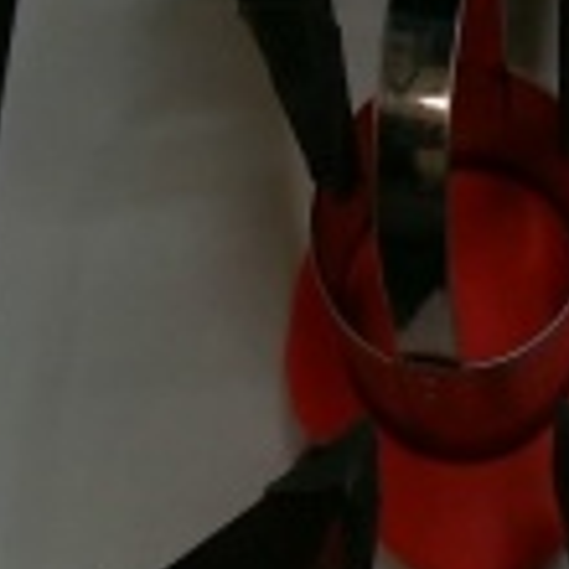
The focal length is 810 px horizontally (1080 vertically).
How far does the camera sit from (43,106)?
0.244 meters

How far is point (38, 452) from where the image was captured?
7.96 inches

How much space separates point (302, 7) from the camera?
0.507ft

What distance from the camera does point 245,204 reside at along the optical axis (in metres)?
0.212

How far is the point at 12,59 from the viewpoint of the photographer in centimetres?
25.5

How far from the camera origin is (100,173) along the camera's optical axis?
229 millimetres

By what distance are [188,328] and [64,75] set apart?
79mm

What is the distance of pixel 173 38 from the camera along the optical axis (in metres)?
0.240

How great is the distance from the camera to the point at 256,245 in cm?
20.6

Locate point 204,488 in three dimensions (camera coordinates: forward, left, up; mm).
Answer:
(185, 18, -34)

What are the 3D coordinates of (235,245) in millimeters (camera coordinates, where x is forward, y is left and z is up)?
(207, 12, 7)

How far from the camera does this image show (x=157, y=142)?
0.744 ft

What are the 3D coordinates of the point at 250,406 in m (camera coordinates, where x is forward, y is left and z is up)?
(0.189, 0.007, -0.021)

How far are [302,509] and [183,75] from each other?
0.146m
